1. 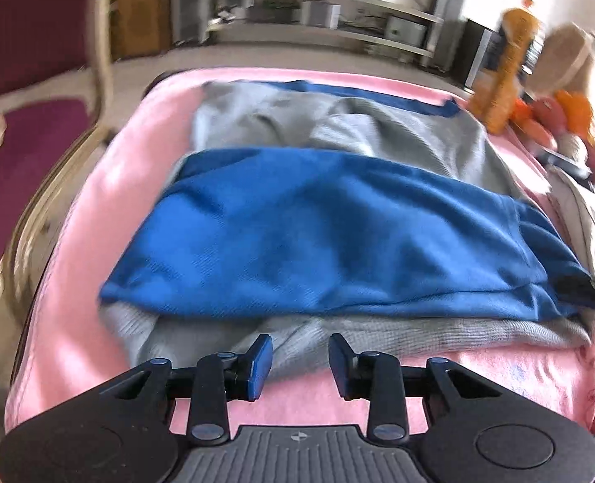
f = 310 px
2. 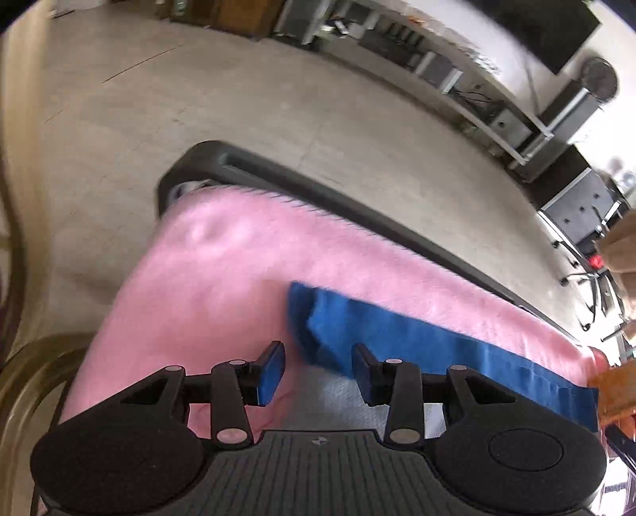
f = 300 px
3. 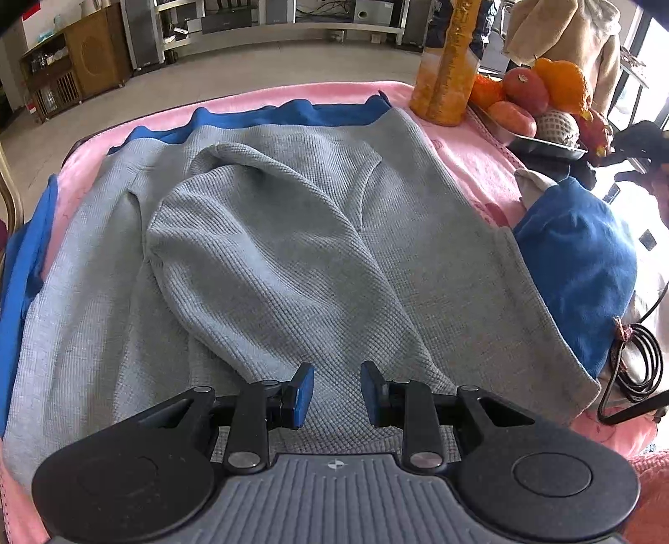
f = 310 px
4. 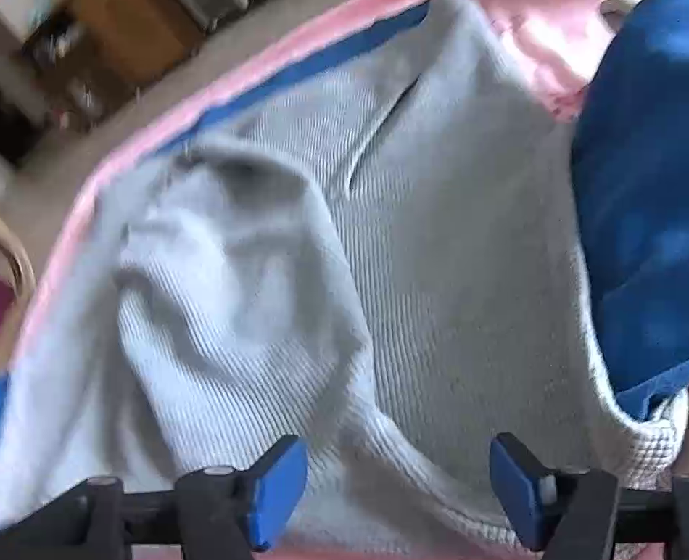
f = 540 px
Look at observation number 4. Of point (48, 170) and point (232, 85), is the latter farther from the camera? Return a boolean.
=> false
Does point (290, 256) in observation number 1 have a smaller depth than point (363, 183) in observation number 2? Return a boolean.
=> true
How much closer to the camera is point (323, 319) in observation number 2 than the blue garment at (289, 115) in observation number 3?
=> 19.1 cm
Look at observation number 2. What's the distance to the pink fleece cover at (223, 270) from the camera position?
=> 16.1 cm
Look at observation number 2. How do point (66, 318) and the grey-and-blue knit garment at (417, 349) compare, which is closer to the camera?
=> the grey-and-blue knit garment at (417, 349)
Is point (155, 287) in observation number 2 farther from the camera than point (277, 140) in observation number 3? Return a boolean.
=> false
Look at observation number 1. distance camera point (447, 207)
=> 21.1 cm
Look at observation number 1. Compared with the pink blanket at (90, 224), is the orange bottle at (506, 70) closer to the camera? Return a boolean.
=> false
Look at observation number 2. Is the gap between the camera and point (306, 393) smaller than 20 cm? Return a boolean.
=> true
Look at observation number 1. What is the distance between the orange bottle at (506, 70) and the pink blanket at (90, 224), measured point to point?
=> 59.1 cm
